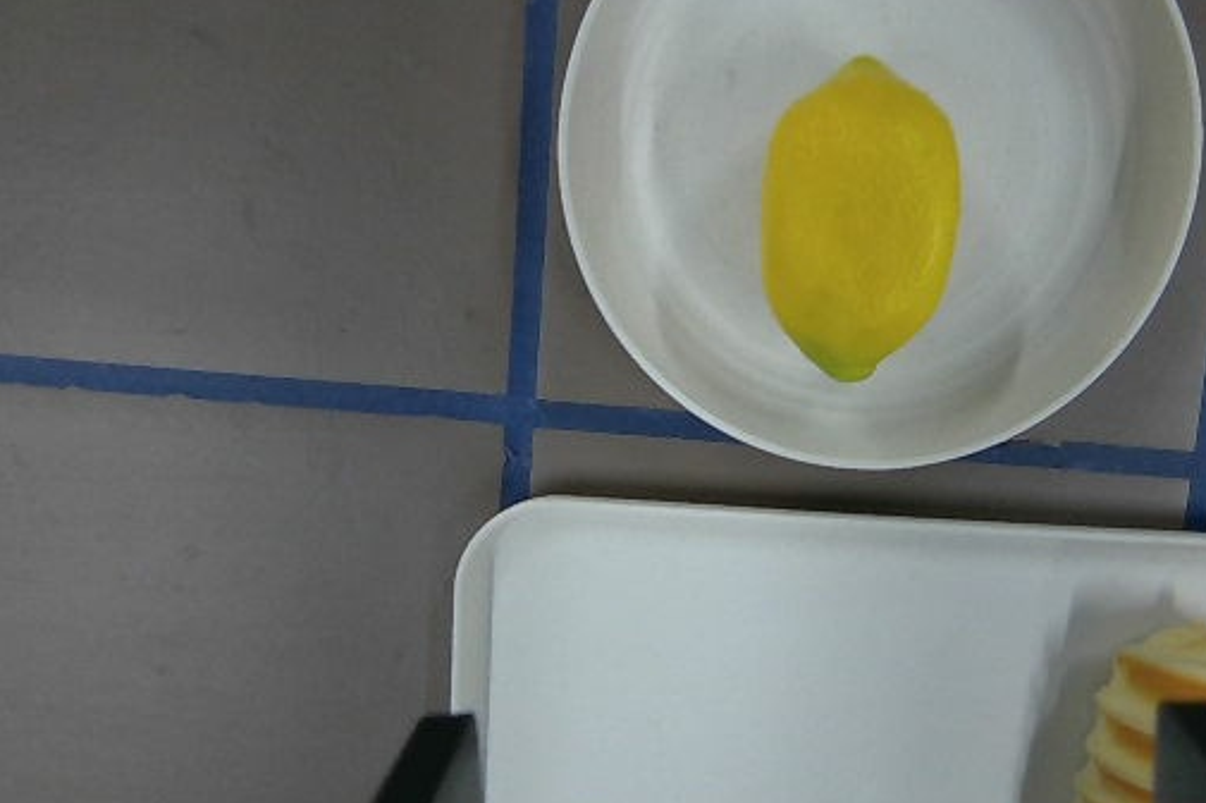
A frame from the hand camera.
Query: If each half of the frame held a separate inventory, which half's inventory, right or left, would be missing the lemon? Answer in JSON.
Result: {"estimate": "left"}
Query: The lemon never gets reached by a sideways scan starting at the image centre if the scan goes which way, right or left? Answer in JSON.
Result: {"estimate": "left"}
